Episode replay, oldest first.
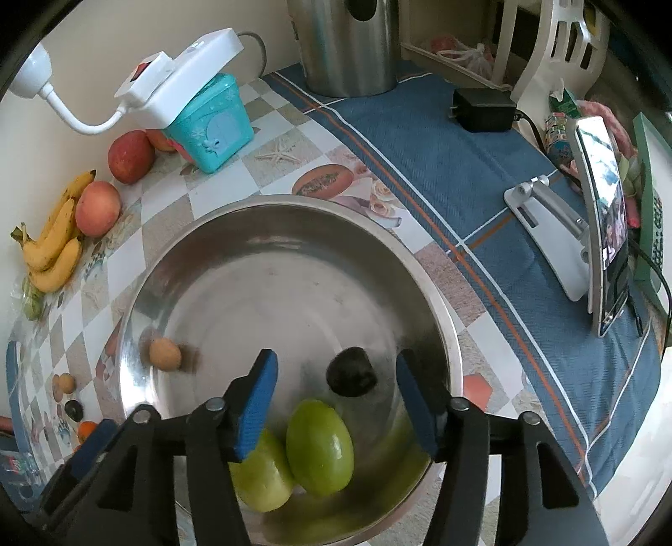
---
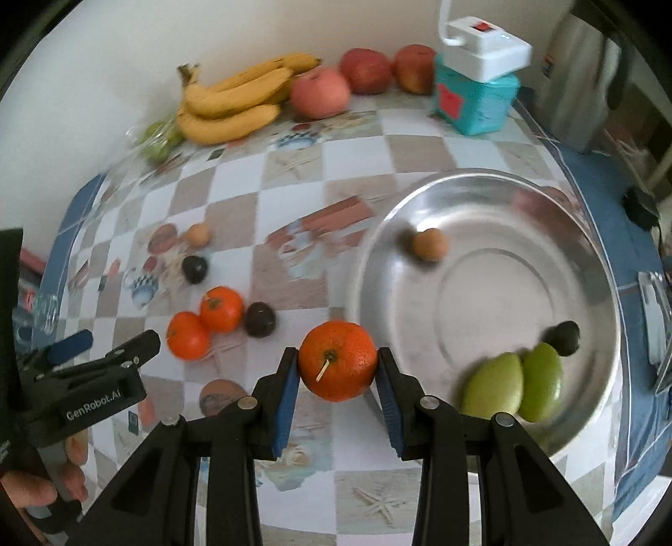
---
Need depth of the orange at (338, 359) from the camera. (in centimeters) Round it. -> Looks like 10 cm.
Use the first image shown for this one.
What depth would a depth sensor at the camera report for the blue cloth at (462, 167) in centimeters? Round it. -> 20 cm from the camera.
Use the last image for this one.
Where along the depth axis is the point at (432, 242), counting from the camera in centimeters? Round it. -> 18 cm from the camera.
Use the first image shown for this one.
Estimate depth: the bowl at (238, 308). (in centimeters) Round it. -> 18 cm or so.
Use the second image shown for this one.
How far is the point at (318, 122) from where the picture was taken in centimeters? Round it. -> Around 27 cm.
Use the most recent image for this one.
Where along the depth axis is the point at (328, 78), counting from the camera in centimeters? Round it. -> Roughly 22 cm.
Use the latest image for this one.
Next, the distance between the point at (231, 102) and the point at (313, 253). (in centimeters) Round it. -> I get 24 cm.
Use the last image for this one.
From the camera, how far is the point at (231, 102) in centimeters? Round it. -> Approximately 24 cm.
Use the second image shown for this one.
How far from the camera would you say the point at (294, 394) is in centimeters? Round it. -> The point at (294, 394) sits about 10 cm away.
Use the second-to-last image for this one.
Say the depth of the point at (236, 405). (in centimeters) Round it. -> Looks like 8 cm.
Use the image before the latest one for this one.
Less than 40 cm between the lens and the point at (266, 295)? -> yes
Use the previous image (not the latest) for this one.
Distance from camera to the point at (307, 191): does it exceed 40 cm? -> no
